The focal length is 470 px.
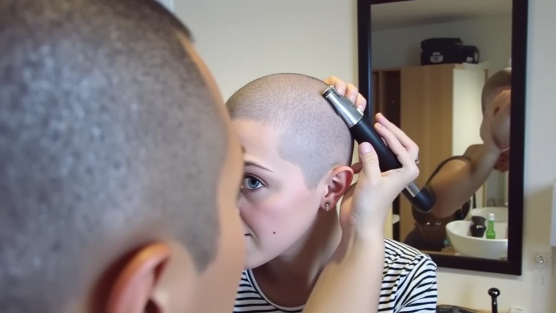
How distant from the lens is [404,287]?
0.80m

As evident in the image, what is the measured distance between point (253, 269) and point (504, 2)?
114 cm

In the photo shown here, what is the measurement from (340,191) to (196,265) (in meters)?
0.51

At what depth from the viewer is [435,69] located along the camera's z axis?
1.58 m

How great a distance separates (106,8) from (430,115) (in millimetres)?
1401

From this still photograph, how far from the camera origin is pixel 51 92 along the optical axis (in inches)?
11.6

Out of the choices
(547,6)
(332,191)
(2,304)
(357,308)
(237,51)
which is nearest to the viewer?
(2,304)

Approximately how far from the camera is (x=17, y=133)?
0.29m

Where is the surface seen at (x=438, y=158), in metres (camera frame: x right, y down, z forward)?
(0.54, 0.01, 1.58)

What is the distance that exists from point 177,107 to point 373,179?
475mm

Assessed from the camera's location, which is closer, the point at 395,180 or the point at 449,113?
the point at 395,180

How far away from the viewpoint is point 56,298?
30 centimetres

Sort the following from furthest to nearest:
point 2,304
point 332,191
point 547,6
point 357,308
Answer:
1. point 547,6
2. point 332,191
3. point 357,308
4. point 2,304

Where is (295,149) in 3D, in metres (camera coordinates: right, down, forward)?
(0.03, -0.01, 0.79)

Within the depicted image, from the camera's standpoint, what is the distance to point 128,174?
32 cm

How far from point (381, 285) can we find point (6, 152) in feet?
2.19

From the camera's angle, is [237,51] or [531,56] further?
[237,51]

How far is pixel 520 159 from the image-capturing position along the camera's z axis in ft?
4.79

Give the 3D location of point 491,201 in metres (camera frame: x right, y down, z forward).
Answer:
(0.69, 0.14, 1.52)

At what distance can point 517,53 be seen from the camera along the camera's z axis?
4.70 feet

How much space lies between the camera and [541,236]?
1490 mm

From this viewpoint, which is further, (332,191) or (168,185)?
(332,191)

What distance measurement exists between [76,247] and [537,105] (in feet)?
4.88
